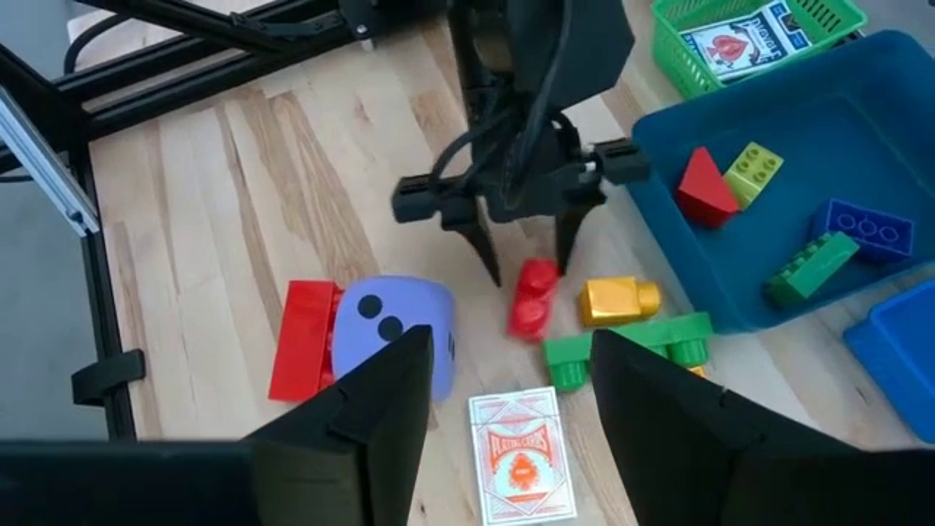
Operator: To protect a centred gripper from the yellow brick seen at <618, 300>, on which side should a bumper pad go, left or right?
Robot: right
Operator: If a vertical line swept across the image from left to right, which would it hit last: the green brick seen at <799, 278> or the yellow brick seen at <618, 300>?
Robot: the green brick
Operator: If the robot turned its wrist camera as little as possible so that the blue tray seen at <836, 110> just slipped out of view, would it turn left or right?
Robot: left
